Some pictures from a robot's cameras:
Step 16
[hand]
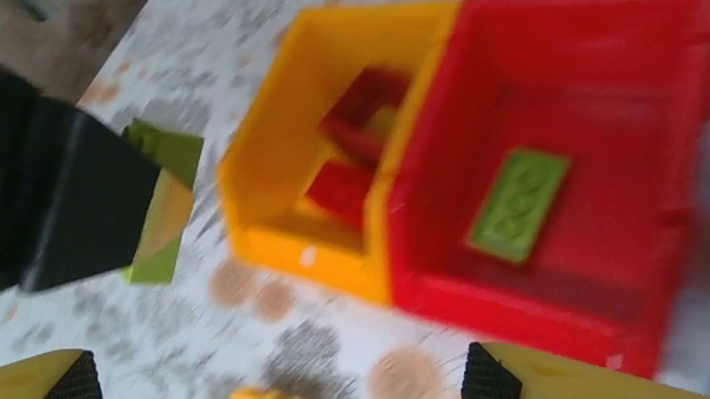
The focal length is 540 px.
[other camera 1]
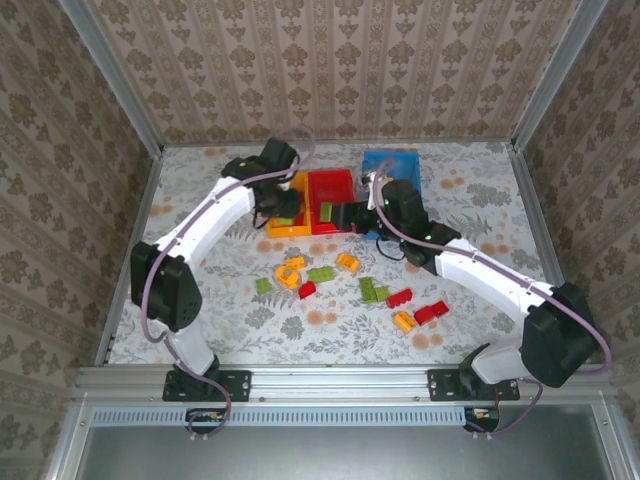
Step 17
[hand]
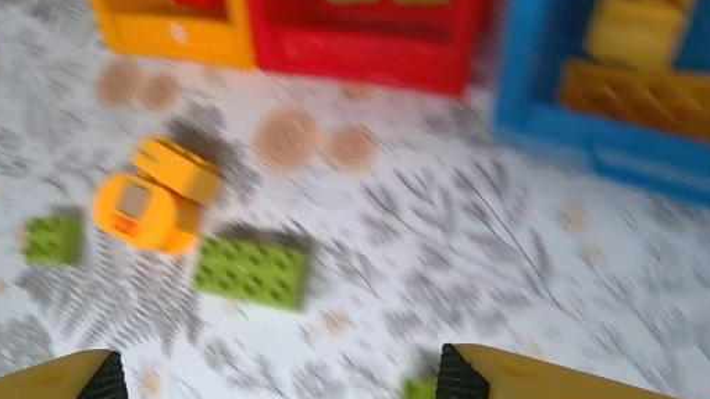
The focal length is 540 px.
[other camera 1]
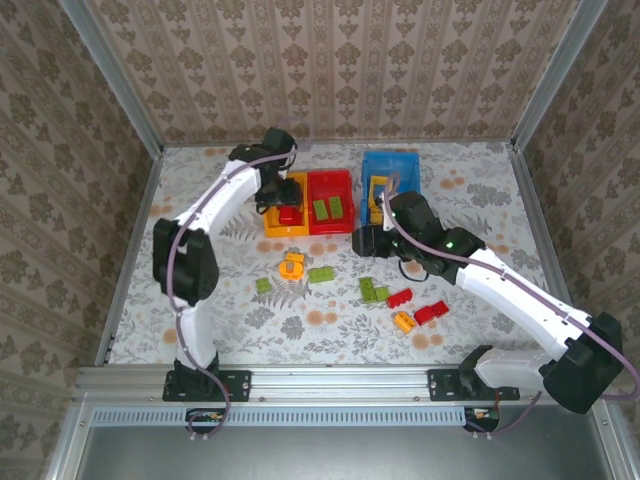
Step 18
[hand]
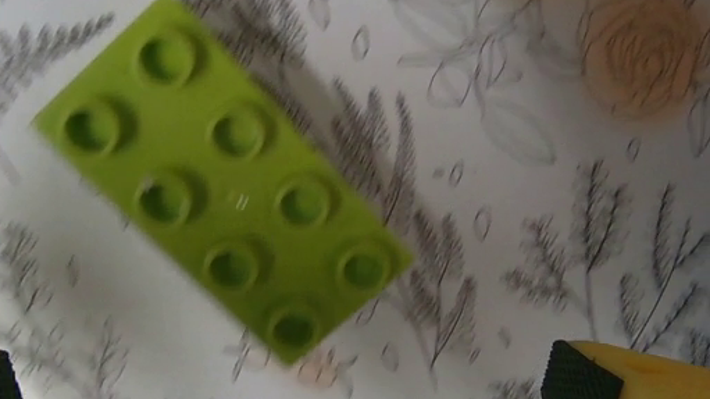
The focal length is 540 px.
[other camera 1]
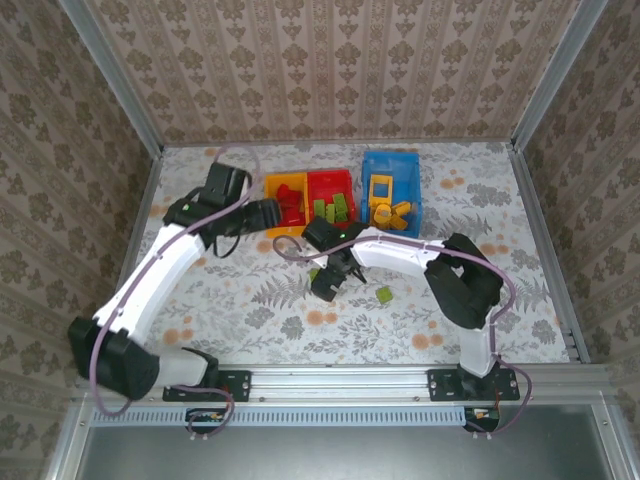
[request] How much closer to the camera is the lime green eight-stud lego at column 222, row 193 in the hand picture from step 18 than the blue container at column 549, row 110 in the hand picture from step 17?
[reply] 5.2 inches
